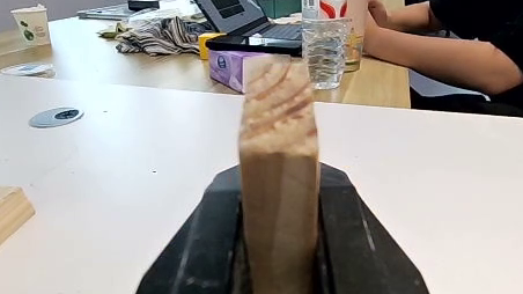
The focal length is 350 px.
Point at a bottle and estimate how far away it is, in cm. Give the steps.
Pixel: (326, 26)
Edge pixels: (302, 8), (346, 7)
Span in pixels = √((346 - 302)² + (8 - 7)²) = 44 px
Real span ≈ 6.5 cm
Distance from the camera = focal length · real span / span in pixels = 350 · 6.5 / 44 = 51.7 cm
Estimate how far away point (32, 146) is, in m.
0.382
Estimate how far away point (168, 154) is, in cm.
36.3
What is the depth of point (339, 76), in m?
0.578
